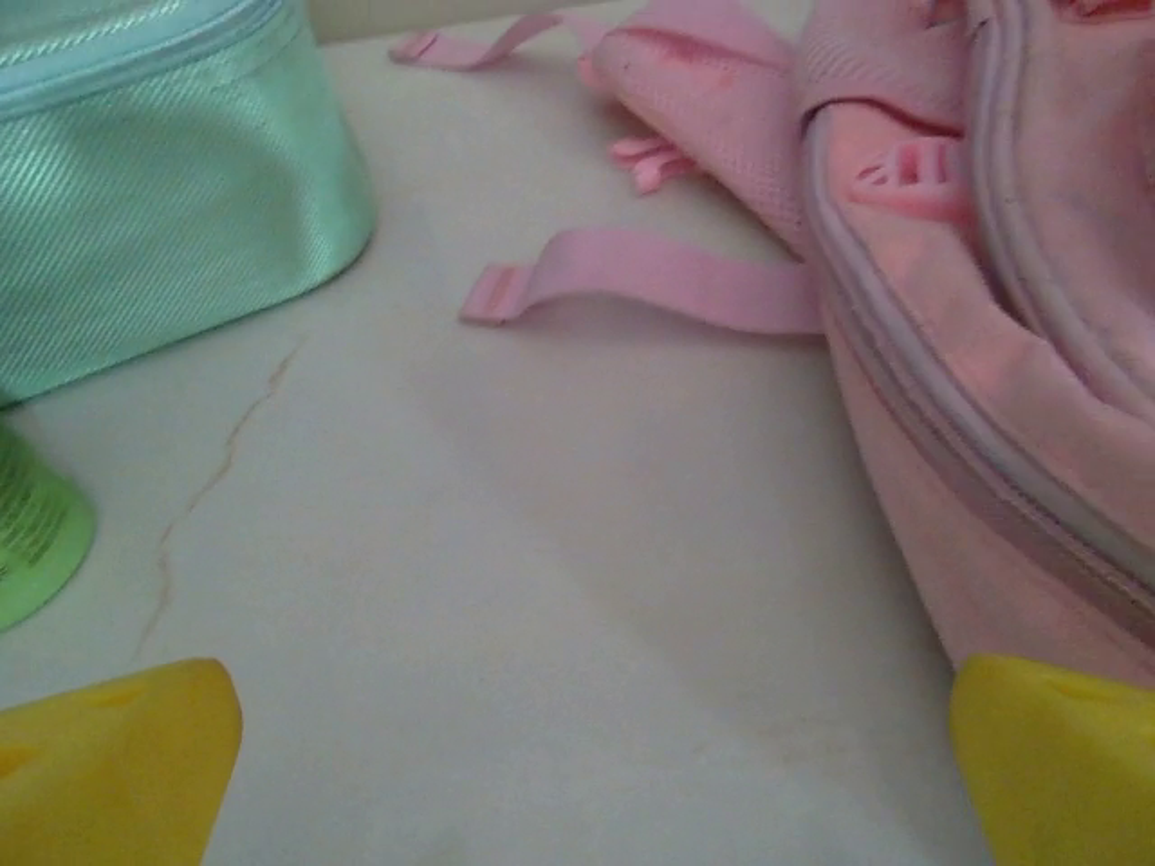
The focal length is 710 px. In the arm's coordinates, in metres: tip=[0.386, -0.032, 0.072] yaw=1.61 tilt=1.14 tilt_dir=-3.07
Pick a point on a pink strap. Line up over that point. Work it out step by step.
Pink strap: pixel (740, 296)
Spot straight below the gripper: (610, 796)
Error right in the picture ≈ 0.042 m
Error up in the picture ≈ 0.129 m
Picture right, in the arm's axes = (cos(yaw), sin(yaw)) = (cos(1.61), sin(1.61)) = (-0.039, 0.999)
Picture up, in the arm's axes = (-sin(yaw), cos(yaw)) = (-0.999, -0.039)
Move = error right × picture right + error up × picture up = 0.042 × (-0.039, 0.999) + 0.129 × (-0.999, -0.039) = (-0.131, 0.037) m
New position = tip + move = (0.386, -0.032) + (-0.131, 0.037) = (0.255, 0.005) m
Length of the move = √((-0.131)² + 0.037²) = 0.136 m
Already lined up (within 0.02 m)? 0.136 ≥ 0.02, so no
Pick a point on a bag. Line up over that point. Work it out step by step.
Bag: pixel (948, 157)
Spot straight below the gripper: (610, 796)
Error right in the picture ≈ 0.092 m
Error up in the picture ≈ 0.136 m
Picture right, in the arm's axes = (cos(yaw), sin(yaw)) = (cos(1.61), sin(1.61)) = (-0.039, 0.999)
Picture up, in the arm's axes = (-sin(yaw), cos(yaw)) = (-0.999, -0.039)
Move = error right × picture right + error up × picture up = 0.092 × (-0.039, 0.999) + 0.136 × (-0.999, -0.039) = (-0.139, 0.087) m
New position = tip + move = (0.386, -0.032) + (-0.139, 0.087) = (0.247, 0.055) m
Length of the move = √((-0.139)² + 0.087²) = 0.164 m
Already lined up (within 0.02 m)? 0.164 ≥ 0.02, so no
